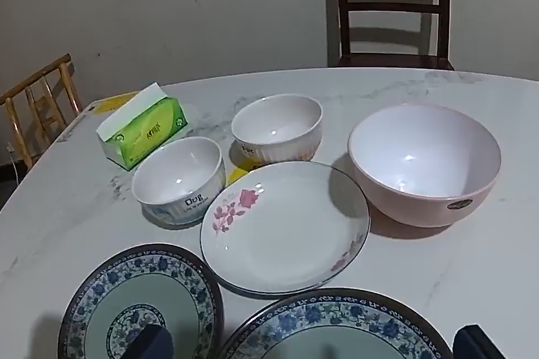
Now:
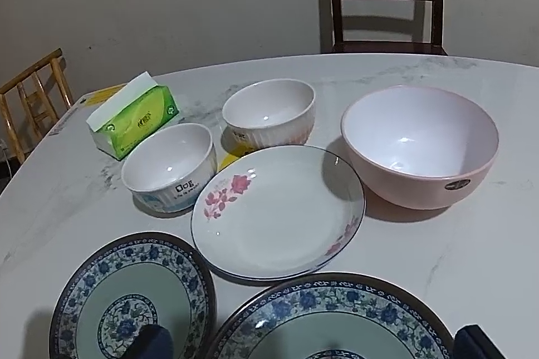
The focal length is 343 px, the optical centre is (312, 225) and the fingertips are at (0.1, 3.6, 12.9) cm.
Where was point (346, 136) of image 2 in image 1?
[352, 154]
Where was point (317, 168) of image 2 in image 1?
[323, 185]
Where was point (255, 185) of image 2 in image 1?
[263, 199]
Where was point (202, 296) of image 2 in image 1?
[211, 308]
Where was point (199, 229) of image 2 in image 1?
[208, 242]
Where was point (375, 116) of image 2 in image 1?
[380, 134]
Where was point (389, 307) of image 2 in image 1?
[391, 322]
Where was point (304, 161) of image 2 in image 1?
[311, 177]
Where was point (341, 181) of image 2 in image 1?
[347, 198]
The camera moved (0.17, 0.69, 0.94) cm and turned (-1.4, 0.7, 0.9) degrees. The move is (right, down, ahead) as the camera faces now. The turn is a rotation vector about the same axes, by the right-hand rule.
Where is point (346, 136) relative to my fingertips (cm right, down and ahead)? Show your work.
Same point in image 1: (352, 154)
Lens distortion: small
With the camera's turn undone = (352, 154) rotated by (1.4, -0.7, -0.9) degrees = (347, 145)
Shift in y = 145 - 136 = 9 px, too small to triangulate
Depth ≈ 28.8 cm
Right of the camera ≈ 2.9 cm
Down from the camera ≈ -7.7 cm
Offset = (right, down, depth) - fingertips = (2.9, -7.7, 28.8) - (0.1, 3.6, 12.9) = (2.8, -11.3, 15.9) cm
Between the fingers? no
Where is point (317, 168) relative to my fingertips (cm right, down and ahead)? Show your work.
Same point in image 1: (323, 185)
Lens distortion: small
With the camera's turn undone = (323, 185) rotated by (1.4, -0.7, -0.9) degrees = (318, 176)
Shift in y = 176 - 168 = 8 px, too small to triangulate
Depth ≈ 36.5 cm
Right of the camera = (x - centre x) × depth / focal length = (317 - 312) × 36.5 / 343 = 0.5 cm
Down from the camera = (y - centre y) × depth / focal length = (168 - 225) × 36.5 / 343 = -6.1 cm
Offset = (right, down, depth) - fingertips = (0.5, -6.1, 36.5) - (0.1, 3.6, 12.9) = (0.4, -9.7, 23.6) cm
Between the fingers? no
